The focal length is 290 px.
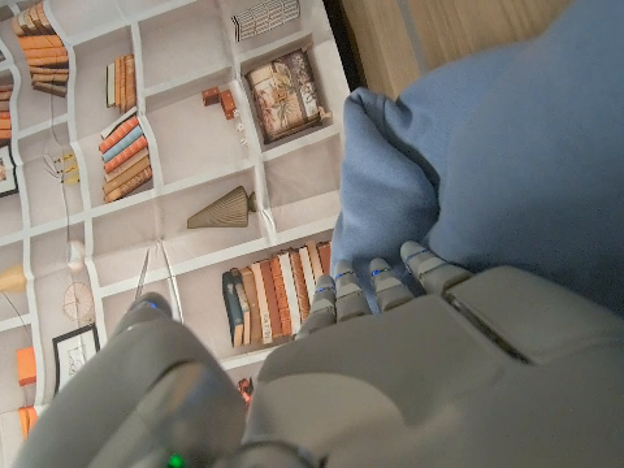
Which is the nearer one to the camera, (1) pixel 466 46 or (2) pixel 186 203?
(1) pixel 466 46

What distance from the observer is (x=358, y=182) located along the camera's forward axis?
0.693 ft

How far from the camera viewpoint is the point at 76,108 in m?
0.588

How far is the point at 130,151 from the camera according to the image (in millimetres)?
571

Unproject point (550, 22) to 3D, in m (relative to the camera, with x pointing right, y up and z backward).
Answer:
(0.104, 0.085, -0.136)

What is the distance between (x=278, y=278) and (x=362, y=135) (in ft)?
1.072

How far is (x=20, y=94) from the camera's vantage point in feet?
2.030

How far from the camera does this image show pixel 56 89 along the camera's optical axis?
60.8 cm

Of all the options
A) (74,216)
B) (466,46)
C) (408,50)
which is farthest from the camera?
(74,216)

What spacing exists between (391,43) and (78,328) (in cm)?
67.7

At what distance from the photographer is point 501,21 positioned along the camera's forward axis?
0.543ft

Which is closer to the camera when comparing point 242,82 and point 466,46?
point 466,46

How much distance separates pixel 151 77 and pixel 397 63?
0.500 m

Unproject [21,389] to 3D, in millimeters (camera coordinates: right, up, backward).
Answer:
(-561, -275, -517)

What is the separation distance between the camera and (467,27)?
19.8 centimetres

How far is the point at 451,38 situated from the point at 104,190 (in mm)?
626

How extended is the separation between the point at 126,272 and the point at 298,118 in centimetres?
41.7

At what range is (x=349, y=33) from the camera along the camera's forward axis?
54.2cm

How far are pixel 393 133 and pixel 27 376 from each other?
2.466ft

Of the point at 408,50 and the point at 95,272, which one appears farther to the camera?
the point at 95,272

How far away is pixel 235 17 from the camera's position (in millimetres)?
593

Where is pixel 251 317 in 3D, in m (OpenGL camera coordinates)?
(-0.105, -0.133, -0.486)

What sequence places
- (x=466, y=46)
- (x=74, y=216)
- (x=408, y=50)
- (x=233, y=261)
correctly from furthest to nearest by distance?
(x=74, y=216) > (x=233, y=261) > (x=408, y=50) > (x=466, y=46)
